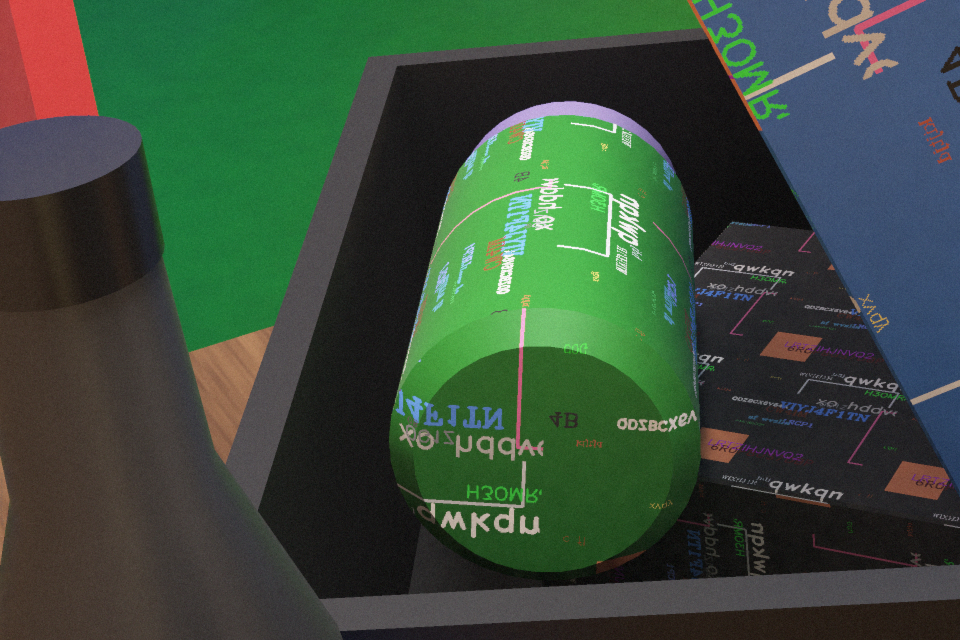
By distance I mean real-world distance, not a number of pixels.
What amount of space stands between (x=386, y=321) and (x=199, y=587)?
273mm

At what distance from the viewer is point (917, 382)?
39.8 cm

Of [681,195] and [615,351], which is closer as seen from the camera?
[615,351]

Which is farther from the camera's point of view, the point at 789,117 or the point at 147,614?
the point at 789,117

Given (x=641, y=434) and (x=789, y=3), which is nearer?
(x=789, y=3)

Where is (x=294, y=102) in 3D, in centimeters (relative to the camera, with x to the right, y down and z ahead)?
(-27.9, -32.7, 302.5)

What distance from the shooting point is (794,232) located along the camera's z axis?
23.39 inches

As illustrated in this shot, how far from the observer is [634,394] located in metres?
0.423

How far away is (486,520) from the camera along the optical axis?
1.440 feet

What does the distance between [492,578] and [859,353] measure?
4.98 inches

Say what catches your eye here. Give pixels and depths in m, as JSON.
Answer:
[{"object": "jar", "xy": [554, 351], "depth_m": 0.420}]

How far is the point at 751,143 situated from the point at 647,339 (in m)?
0.214

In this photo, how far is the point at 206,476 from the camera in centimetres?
30.5

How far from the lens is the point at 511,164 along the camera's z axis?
1.651ft

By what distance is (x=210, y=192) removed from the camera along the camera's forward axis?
2.758m

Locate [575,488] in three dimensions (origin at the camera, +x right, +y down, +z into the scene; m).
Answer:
(0.021, 0.036, 0.434)

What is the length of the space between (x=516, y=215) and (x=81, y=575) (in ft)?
0.643

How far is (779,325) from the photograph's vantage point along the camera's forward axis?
0.545 meters
